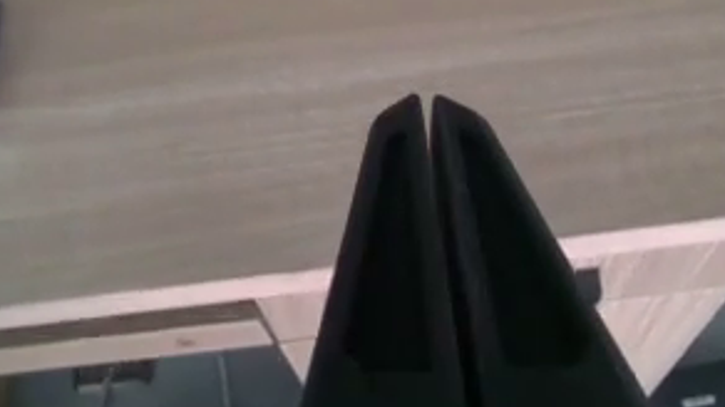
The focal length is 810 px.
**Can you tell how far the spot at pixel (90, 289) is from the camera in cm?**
42.0 cm.

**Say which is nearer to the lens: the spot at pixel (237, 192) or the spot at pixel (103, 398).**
The spot at pixel (237, 192).

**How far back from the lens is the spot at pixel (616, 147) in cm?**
44.0 cm.

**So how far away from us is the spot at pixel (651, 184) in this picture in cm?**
43.0 cm.

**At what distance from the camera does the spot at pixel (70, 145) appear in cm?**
46.7 cm.

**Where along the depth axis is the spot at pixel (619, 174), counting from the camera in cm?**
43.3 cm.

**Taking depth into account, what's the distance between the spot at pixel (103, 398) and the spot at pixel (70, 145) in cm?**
70.5 cm.

